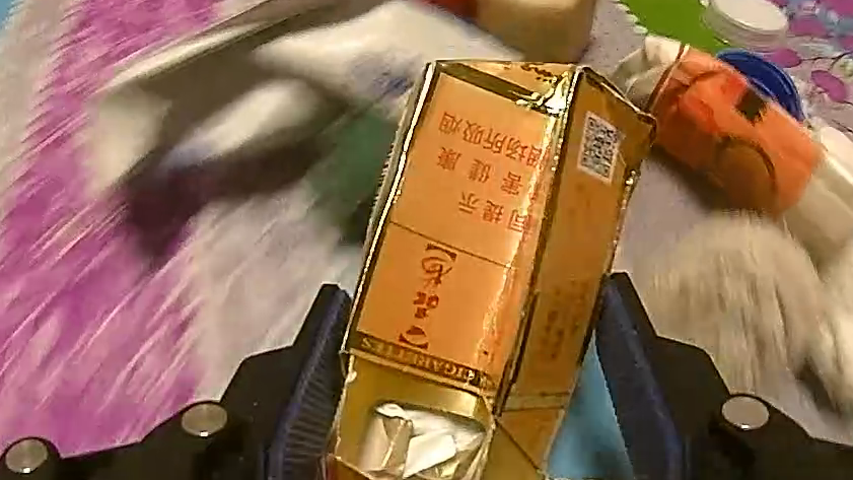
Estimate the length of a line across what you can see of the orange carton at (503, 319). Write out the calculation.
True span: about 4.4 cm
Edge pixels: (356, 301), (590, 330)
Span in the image = sqrt((590 - 356)^2 + (330 - 301)^2) = 236 px
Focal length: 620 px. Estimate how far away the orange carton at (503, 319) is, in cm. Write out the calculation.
Depth = focal length * true span / span in the image = 620 * 4.4 / 236 = 11.6 cm
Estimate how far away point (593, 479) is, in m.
0.134
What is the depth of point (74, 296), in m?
0.147
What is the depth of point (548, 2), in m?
0.204
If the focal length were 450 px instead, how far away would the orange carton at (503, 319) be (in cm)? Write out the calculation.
Depth = focal length * true span / span in the image = 450 * 4.4 / 236 = 8.4 cm
